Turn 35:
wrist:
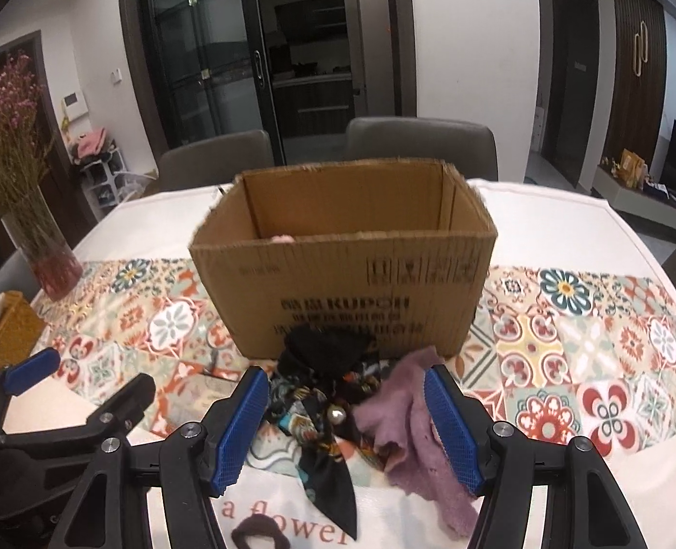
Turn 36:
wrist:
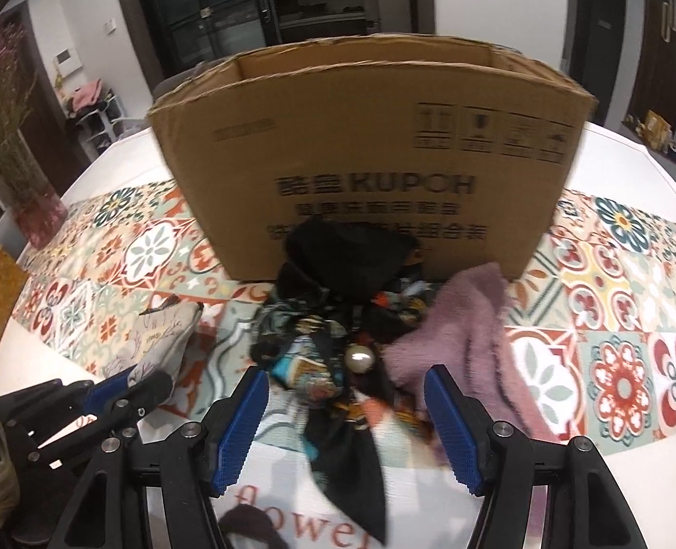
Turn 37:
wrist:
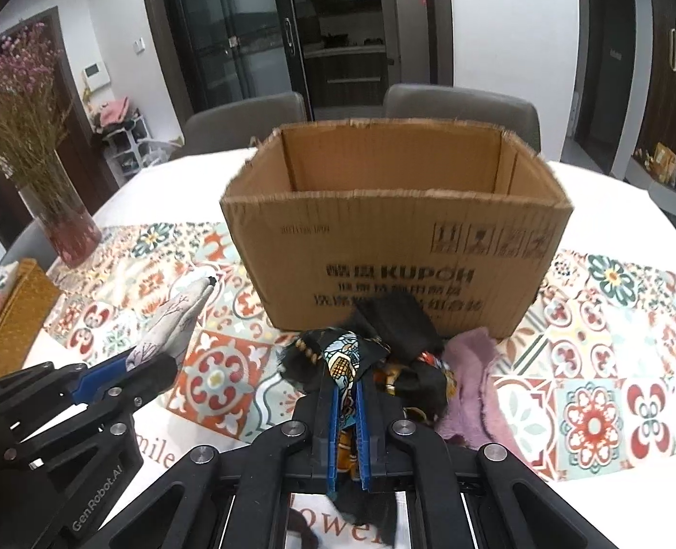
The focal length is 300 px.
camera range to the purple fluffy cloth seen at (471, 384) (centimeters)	20.3
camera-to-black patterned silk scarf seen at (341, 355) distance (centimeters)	11.1
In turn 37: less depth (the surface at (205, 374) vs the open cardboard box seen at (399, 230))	open cardboard box seen at (399, 230)
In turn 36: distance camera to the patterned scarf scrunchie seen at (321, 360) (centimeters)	14.7
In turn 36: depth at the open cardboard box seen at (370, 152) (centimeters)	13.3
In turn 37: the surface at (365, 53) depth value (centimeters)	255.6
